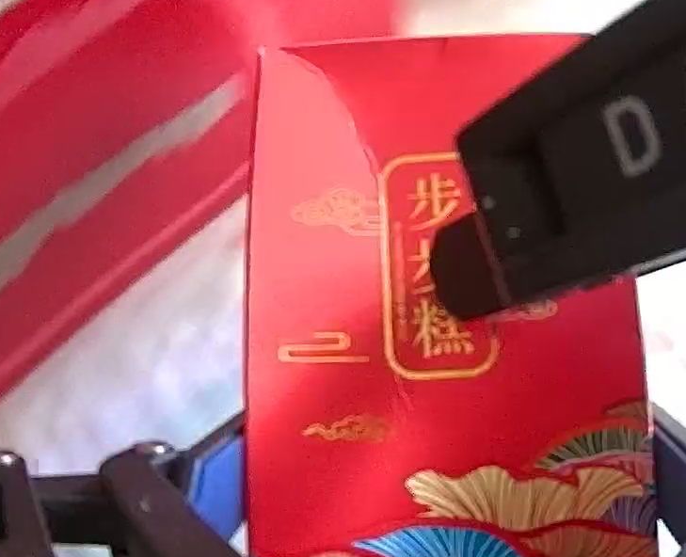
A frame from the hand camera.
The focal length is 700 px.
(1) Straight-line distance, the spot at pixel column 4, row 144 to the spot at column 315, row 392? No need to be exact. Tell me briefly.
Solution: ~10cm
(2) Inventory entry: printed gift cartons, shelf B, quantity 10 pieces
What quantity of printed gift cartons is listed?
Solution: The listed quantity is 10 pieces.
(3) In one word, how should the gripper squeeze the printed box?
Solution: Gently
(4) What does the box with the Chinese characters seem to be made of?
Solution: Thin printed cardboard
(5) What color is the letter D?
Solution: The letter D is light grey.
(6) Find the distance between the spot at pixel column 4, row 144 and the camera. No need to be exact. Answer in a sentence.
Solution: The camera is 15cm from the spot at pixel column 4, row 144.
(7) Measure how far the spot at pixel column 446, row 370 and the spot at column 619, row 514 are from each other. No need to be exact. Tell me briefly.
Solution: About 4cm apart.
